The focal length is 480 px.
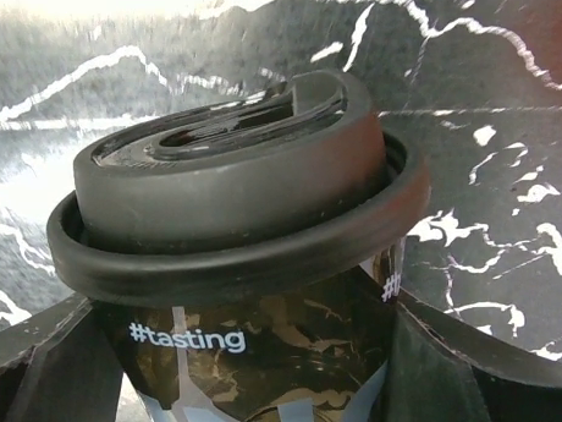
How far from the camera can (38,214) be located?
0.175m

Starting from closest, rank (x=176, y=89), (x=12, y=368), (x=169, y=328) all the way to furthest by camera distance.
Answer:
(x=12, y=368) < (x=169, y=328) < (x=176, y=89)

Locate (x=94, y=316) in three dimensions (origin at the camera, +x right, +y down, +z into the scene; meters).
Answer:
(-0.044, 0.025, 0.109)

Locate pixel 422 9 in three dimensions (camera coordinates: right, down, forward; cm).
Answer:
(5.0, -7.1, 17.2)

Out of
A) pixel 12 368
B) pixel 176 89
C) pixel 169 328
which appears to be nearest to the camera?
pixel 12 368

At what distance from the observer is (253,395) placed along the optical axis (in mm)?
100

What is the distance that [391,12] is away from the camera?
17.2 centimetres

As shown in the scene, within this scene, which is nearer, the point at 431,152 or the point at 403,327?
the point at 403,327

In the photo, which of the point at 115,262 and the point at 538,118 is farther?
the point at 538,118

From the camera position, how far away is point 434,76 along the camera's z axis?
17.6cm

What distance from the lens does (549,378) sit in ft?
0.217

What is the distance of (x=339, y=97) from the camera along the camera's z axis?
110 mm

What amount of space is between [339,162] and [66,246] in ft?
0.178

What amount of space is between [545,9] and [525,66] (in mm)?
20

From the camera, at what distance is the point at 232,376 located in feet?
0.317

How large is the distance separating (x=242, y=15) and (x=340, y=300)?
0.118 meters

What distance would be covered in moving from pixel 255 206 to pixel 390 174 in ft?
0.123

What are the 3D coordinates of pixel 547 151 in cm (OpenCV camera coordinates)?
(9.8, -2.2, 18.2)

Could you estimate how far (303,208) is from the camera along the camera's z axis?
0.085m

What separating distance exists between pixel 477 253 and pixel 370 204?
11.6 cm

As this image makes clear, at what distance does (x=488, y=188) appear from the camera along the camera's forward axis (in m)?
0.183

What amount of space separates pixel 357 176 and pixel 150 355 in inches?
2.20

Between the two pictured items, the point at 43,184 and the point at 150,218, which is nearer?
the point at 150,218
